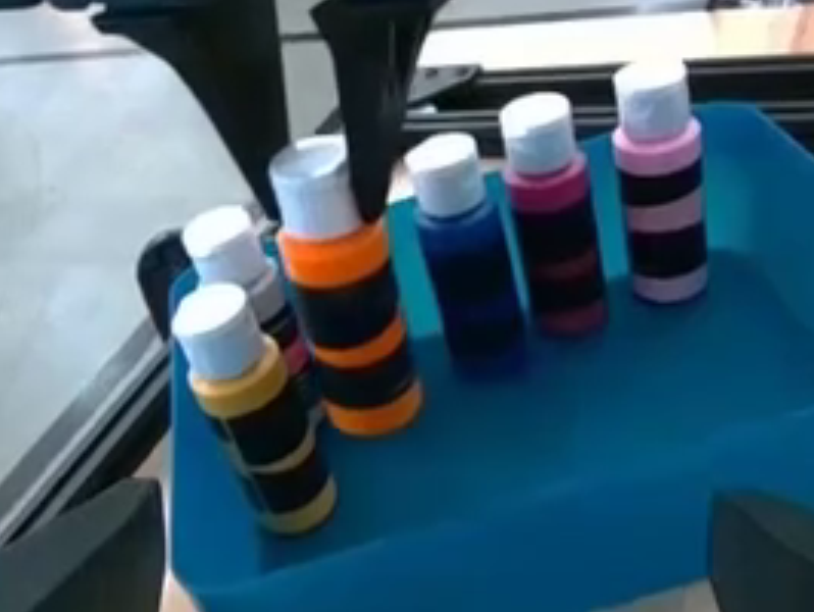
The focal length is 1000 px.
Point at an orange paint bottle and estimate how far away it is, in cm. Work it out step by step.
Location: (347, 328)
Edges: (295, 298), (394, 277)
Size in pixels = √((394 - 295)² + (298 - 277)²) = 101 px
Physical size ≈ 3.1 cm
Distance = focal length × physical size / size in pixels = 1000 × 3.1 / 101 = 30.7 cm
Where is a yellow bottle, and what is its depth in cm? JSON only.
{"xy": [255, 423], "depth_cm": 34.5}
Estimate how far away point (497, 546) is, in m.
0.29
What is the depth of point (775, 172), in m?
0.40
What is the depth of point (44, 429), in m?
1.93
